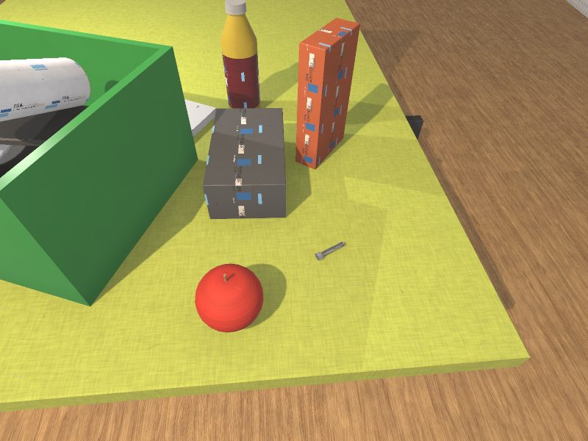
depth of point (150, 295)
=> 15.8 inches
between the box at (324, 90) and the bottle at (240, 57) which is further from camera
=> The bottle
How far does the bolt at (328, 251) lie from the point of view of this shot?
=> 17.2 inches
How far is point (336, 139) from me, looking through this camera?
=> 22.6 inches
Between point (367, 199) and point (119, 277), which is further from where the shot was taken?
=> Point (367, 199)
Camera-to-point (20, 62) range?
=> 14.0 inches
